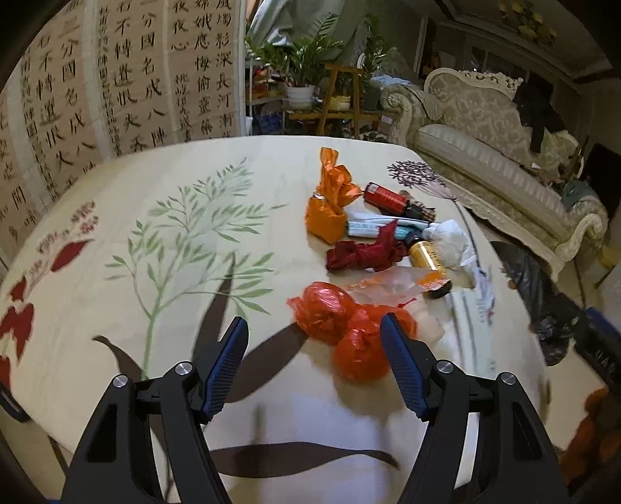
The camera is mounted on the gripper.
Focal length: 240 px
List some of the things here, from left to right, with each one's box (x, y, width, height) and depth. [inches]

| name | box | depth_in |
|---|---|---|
| orange plastic bag | [287, 281, 69, 64] | 5.7 |
| orange plastic bag | [305, 147, 57, 97] | 8.1 |
| wooden stool | [317, 63, 46, 77] | 34.8 |
| dark red cloth | [326, 220, 81, 51] | 7.3 |
| potted plant | [329, 73, 24, 39] | 41.8 |
| orange plastic bag | [333, 305, 83, 76] | 4.8 |
| red plastic bag | [333, 329, 57, 52] | 4.8 |
| clear plastic packet | [346, 266, 98, 79] | 5.8 |
| blue toothpaste tube | [347, 221, 64, 19] | 8.7 |
| red bottle | [364, 182, 70, 40] | 9.9 |
| red plastic bag | [373, 305, 44, 34] | 5.5 |
| yellow bottle | [403, 231, 49, 68] | 7.8 |
| white crumpled plastic bag | [422, 219, 55, 49] | 7.7 |

